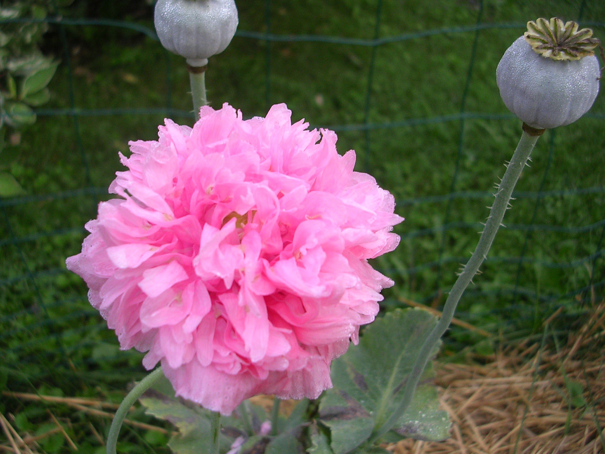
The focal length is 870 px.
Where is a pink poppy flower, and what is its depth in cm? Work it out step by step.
Location: (238, 254)
Endpoints: (88, 285), (400, 220)
Size in the image = √((400 - 88)² + (285 - 220)²) = 319 px
Physical size ≈ 11.3 cm
Distance from the camera = focal length × physical size / size in the image = 870 × 11.3 / 319 = 30.8 cm
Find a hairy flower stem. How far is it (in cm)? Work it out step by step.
Location: (466, 273)
Endpoints: (374, 440), (536, 131)
Size in the image = √((536 - 374)² + (440 - 131)²) = 349 px
Physical size ≈ 13.2 cm
Distance from the camera = focal length × physical size / size in the image = 870 × 13.2 / 349 = 32.9 cm
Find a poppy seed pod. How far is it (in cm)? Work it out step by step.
Location: (549, 74)
Endpoints: (526, 123), (573, 22)
Size in the image = √((573 - 526)² + (123 - 22)²) = 111 px
Physical size ≈ 3.8 cm
Distance from the camera = focal length × physical size / size in the image = 870 × 3.8 / 111 = 29.8 cm
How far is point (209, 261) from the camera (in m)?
0.296
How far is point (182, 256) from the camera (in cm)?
30.5
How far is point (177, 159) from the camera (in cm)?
31.1
